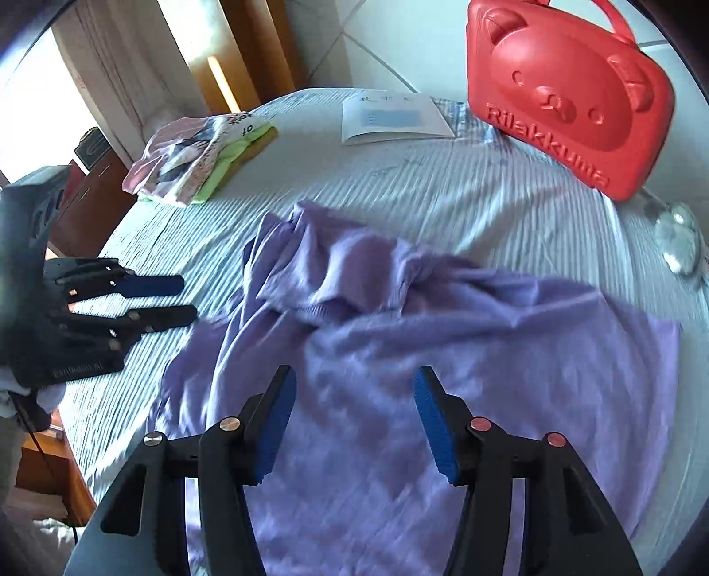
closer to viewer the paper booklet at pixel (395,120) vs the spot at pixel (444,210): spot at pixel (444,210)
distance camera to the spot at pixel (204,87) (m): 0.659
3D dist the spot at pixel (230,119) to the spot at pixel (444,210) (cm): 34.8
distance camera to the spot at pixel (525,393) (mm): 168
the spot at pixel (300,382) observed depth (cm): 19.9
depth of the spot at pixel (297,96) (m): 0.512
